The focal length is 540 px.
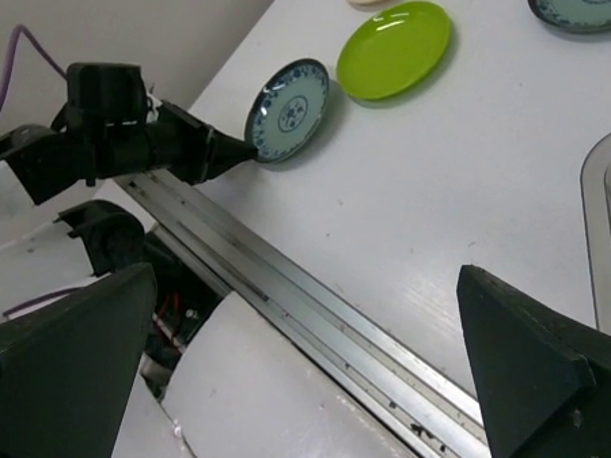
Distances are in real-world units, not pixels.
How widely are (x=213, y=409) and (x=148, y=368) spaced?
134 millimetres

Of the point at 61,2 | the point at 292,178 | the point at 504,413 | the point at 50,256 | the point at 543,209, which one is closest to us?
the point at 504,413

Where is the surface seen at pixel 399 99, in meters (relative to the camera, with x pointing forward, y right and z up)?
(0.610, 0.110, 0.150)

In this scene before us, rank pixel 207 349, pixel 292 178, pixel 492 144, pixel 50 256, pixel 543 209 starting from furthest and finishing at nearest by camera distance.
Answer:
pixel 292 178 → pixel 207 349 → pixel 50 256 → pixel 492 144 → pixel 543 209

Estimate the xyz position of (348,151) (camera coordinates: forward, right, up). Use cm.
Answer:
(61.8, 5.0, 9.1)

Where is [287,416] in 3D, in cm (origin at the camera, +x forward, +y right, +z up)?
(50.1, -1.7, -17.3)

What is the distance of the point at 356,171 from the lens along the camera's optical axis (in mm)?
598

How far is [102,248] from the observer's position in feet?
1.87

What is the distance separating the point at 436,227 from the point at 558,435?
0.43m

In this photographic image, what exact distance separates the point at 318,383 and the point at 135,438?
0.802 ft

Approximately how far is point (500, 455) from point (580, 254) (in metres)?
0.36

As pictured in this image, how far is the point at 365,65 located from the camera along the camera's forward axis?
0.66 metres

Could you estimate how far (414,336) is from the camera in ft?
1.55

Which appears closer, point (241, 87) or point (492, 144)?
point (492, 144)

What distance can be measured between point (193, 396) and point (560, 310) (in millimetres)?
377

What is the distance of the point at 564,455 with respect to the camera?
0.273ft

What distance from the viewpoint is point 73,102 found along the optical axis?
53.6 cm

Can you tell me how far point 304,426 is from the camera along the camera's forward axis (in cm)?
48.6

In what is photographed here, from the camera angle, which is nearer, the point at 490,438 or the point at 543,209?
the point at 490,438

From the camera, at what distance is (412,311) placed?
0.48m

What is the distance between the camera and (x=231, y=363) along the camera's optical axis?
1.852ft

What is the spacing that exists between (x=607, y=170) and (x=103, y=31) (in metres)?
0.72

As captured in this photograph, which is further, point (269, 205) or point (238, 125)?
point (238, 125)
